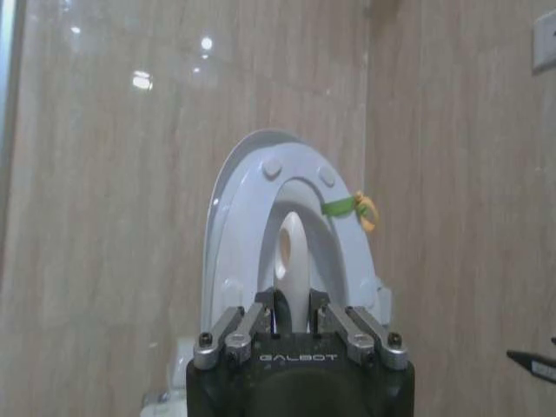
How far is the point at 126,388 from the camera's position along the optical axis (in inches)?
26.86

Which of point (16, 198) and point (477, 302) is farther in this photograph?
point (477, 302)

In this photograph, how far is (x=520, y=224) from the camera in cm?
67.0

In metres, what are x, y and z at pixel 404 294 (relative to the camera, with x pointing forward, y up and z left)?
(0.938, -0.203, -0.407)

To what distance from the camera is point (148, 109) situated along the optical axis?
73.4 cm

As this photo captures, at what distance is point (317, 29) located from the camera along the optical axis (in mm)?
1005

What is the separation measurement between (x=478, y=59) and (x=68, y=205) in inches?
42.64

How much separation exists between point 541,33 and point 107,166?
3.477 feet

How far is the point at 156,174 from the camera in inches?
28.95

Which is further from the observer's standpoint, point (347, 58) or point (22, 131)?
point (347, 58)

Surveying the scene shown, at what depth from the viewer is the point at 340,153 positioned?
1.017 m

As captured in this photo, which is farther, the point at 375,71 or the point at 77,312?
the point at 375,71

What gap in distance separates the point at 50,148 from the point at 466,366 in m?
1.115

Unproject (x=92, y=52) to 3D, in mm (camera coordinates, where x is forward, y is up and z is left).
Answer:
(687, 297, 469)

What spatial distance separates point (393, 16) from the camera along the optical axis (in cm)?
101.4

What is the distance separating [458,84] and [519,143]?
21.3 centimetres

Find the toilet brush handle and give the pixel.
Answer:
(290, 248)

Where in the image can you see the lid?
[252,166]

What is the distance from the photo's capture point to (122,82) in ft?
2.337
